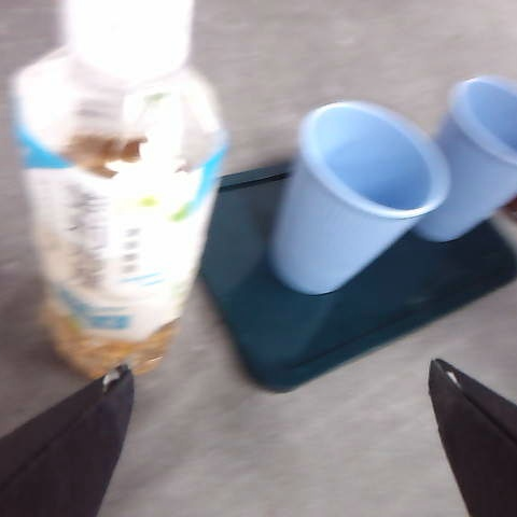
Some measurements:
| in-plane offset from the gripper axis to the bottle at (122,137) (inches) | 1.8 left; 2.1 up |
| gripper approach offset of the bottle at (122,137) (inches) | 1.5 |
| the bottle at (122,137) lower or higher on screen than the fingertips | higher |
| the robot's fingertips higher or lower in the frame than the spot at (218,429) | higher |
